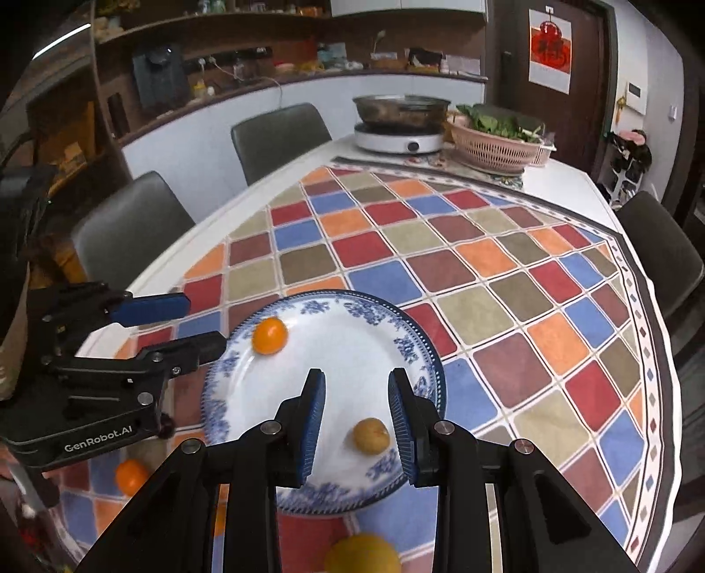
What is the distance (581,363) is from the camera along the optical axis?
0.707ft

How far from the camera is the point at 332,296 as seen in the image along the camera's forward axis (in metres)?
0.286

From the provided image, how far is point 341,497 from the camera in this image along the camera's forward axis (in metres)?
0.158

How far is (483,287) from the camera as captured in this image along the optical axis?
0.298 meters

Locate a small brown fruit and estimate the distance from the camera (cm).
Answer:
(371,437), 17.8 cm

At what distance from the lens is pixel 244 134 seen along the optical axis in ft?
2.135

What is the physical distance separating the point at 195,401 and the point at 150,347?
0.513ft

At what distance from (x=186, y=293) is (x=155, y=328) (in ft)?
0.225

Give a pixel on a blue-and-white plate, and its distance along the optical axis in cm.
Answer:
(344, 353), 25.0 cm

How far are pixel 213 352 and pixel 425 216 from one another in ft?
1.208

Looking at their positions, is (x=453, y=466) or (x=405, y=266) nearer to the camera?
(x=453, y=466)

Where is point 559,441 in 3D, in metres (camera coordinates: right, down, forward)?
(0.183, 0.124, 0.170)

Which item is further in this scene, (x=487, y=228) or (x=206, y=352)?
(x=487, y=228)

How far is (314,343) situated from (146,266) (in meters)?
0.709

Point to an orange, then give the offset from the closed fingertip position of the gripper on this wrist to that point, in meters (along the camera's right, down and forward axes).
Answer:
(270, 336), offset (-0.082, -0.006, 0.114)

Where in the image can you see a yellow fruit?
(361, 556)

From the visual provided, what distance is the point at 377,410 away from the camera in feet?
0.693

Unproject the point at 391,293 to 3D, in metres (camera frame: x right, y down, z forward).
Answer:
(0.039, -0.012, 0.302)

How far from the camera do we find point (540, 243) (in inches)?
13.85

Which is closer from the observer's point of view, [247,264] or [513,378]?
[513,378]

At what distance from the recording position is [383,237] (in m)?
0.373
